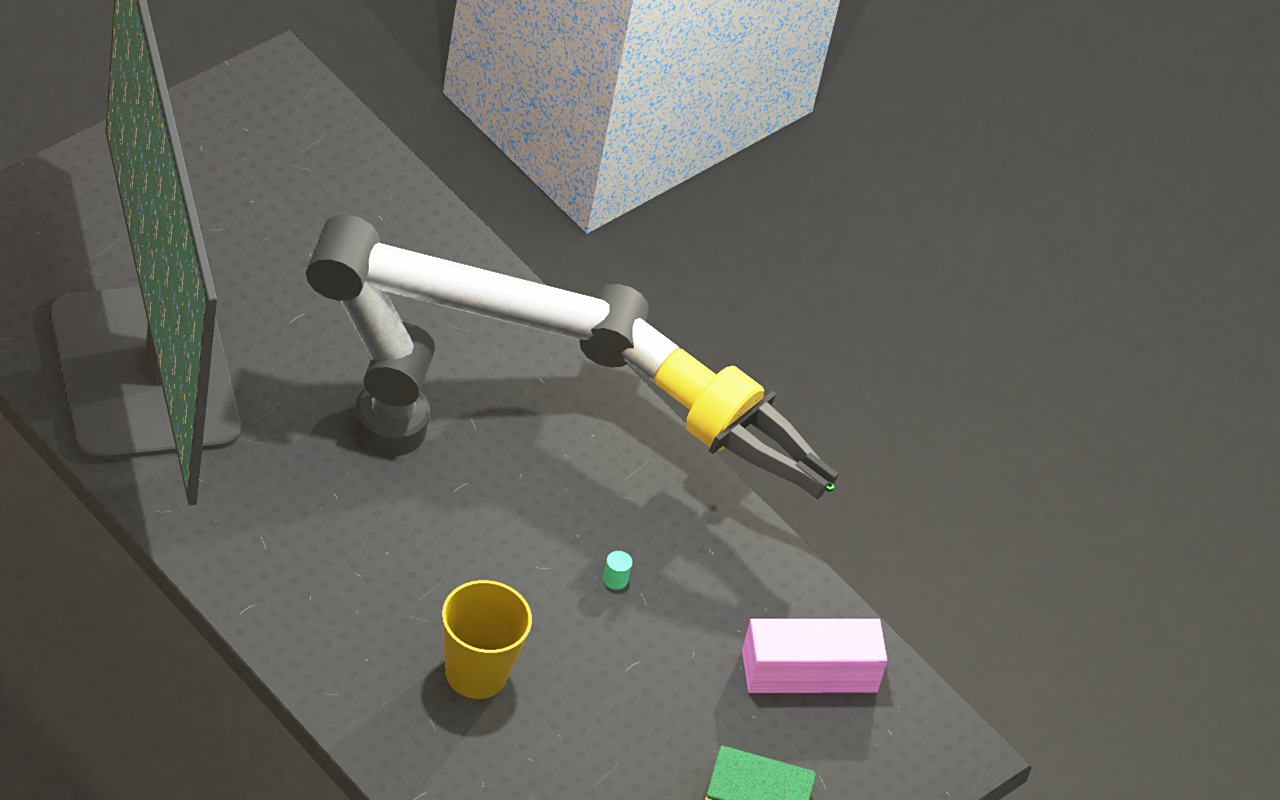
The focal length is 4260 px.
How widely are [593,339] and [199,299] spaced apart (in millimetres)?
519

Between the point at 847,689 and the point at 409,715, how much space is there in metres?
0.44

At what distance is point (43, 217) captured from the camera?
178.10 inches

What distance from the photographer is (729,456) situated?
526.5 cm

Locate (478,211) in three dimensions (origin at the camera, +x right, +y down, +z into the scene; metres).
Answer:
(-0.207, -0.242, 5.467)

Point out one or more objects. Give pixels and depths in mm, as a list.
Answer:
- monitor (164, 320): 4214 mm
- cup (483, 636): 4225 mm

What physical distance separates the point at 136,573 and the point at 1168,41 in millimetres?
1705

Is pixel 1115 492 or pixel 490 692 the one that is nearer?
pixel 490 692

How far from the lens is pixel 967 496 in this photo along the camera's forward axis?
207.80 inches

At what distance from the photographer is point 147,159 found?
4.22m

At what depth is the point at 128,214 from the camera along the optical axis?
14.364 ft

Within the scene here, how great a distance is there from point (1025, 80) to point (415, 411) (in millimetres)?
1633

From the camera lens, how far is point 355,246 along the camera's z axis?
4.21 metres

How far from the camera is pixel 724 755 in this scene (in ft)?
13.64

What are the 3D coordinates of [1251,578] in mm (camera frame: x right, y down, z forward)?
(755, 220, 5259)

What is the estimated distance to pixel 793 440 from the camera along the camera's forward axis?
433.6 cm

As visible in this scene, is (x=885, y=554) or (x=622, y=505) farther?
(x=885, y=554)

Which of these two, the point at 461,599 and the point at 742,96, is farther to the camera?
the point at 742,96
